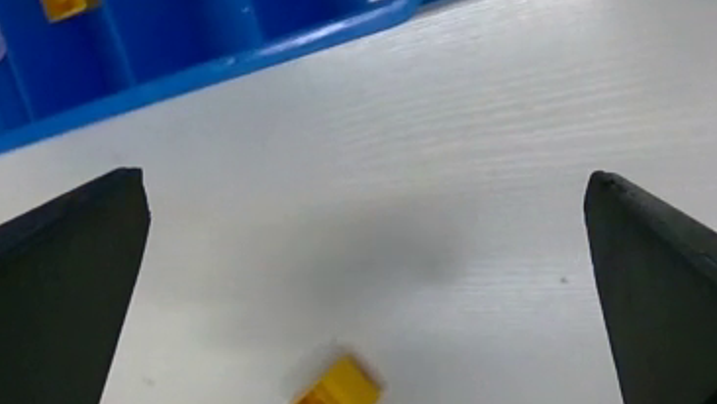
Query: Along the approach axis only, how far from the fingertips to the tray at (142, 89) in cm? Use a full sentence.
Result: Projected onto the approach axis, the distance from the fingertips to the tray at (142, 89) comes to 14.4 centimeters.
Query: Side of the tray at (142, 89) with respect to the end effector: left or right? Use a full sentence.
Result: In this image, the tray at (142, 89) sits on the gripper's left.
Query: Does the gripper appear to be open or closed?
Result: The gripper is open, as its two dark fingers are far apart.
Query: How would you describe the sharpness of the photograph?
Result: The photograph is rather soft and blurred, with little fine detail visible.
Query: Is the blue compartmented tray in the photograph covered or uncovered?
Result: Uncovered
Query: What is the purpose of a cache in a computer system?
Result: A cache stores frequently used data so that it can be retrieved more quickly.
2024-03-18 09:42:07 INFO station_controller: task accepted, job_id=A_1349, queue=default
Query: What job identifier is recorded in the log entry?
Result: A_1349
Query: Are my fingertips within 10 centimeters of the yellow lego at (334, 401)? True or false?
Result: false
